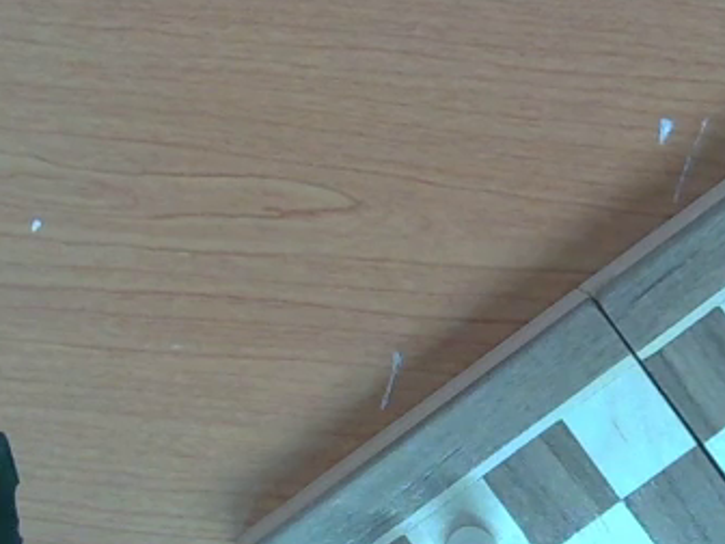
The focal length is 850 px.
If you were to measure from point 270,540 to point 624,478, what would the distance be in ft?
0.356

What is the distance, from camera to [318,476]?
0.288 meters

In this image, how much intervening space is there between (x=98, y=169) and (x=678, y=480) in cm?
20.9

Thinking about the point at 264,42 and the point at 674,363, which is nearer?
the point at 674,363

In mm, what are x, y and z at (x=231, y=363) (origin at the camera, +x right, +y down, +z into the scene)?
(-43, 30, 287)

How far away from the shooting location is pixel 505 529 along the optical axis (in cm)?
26.1

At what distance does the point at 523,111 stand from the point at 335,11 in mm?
71

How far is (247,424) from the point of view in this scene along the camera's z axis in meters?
0.288

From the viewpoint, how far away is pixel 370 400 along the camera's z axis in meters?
0.285

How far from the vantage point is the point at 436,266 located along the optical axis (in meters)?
0.280

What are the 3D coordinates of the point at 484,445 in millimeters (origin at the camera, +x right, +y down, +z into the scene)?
(37, 52, 259)

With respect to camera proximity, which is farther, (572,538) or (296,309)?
(296,309)

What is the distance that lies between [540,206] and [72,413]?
17.0 centimetres

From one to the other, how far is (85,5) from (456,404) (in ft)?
0.585

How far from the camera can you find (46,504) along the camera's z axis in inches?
11.57

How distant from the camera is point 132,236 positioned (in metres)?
0.285

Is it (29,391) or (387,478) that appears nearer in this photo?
(387,478)

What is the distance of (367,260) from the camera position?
281mm

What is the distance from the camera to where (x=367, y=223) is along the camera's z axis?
0.920 ft

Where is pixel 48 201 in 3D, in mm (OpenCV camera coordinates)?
(-105, -24, 285)

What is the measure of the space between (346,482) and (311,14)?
15.0 cm
